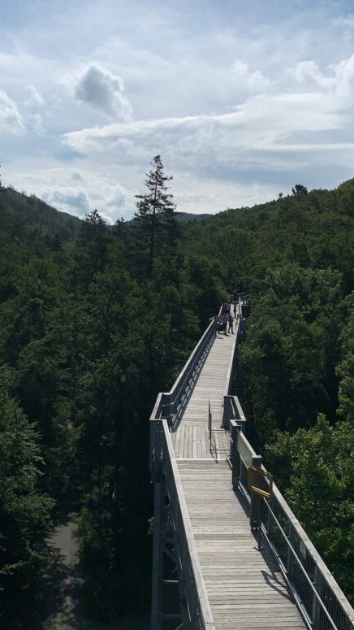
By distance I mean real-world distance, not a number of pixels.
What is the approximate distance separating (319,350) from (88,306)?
1839 centimetres

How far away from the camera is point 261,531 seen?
1001 centimetres

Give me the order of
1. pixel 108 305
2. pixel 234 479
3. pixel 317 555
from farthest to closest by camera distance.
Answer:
pixel 108 305 > pixel 234 479 > pixel 317 555

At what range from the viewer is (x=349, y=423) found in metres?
16.7

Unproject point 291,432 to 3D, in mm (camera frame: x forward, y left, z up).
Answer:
(25702, -5685, -5786)

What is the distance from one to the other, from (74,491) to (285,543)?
28.7m

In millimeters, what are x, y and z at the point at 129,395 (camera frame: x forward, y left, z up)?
(26771, 2420, -4112)

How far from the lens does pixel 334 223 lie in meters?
49.9

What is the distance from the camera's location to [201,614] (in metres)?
6.93

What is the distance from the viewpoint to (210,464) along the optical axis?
13856mm

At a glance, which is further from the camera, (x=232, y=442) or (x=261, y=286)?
(x=261, y=286)

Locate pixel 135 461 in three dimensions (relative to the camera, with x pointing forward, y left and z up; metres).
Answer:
(27.47, 2.14, -7.67)

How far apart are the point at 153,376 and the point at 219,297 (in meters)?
13.8

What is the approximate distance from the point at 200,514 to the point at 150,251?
109 feet

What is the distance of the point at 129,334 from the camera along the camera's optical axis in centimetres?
2796

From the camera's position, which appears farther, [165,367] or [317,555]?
[165,367]

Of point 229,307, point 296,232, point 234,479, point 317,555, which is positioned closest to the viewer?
point 317,555

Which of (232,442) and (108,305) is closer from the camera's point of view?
(232,442)

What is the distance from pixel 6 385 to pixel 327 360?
50.4 ft

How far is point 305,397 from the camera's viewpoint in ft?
84.9

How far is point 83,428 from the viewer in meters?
29.1

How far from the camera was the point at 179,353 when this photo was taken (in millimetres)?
28092

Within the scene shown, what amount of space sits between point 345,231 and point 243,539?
35.7 m
